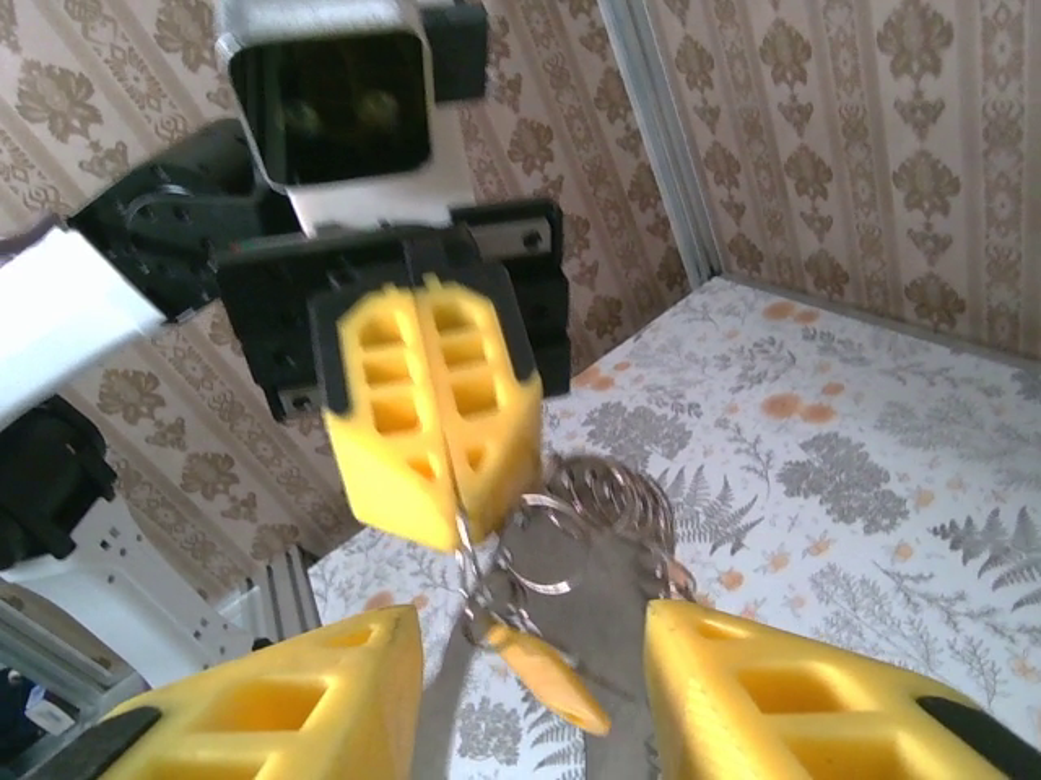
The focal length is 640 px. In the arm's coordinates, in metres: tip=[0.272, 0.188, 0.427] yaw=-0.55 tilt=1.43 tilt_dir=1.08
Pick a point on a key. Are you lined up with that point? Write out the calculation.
Key: pixel (550, 673)
Going straight down, the gripper lands: below the picture
Error right in the picture: about -0.015 m
Error up in the picture: about 0.022 m
Picture right, in the arm's axes = (cos(yaw), sin(yaw)) = (cos(-0.55), sin(-0.55)) = (0.853, -0.523)
Picture up, in the arm's axes = (-sin(yaw), cos(yaw)) = (0.523, 0.853)
Move = error right * picture right + error up * picture up = -0.015 * (0.853, -0.523) + 0.022 * (0.523, 0.853) = (-0.001, 0.027) m
New position = tip + move = (0.272, 0.188) + (-0.001, 0.027) = (0.271, 0.215) m
Distance to move = sqrt((-0.001)^2 + 0.027^2) = 0.027 m
Lined up (within 0.02 m)? 0.027 >= 0.02, so no
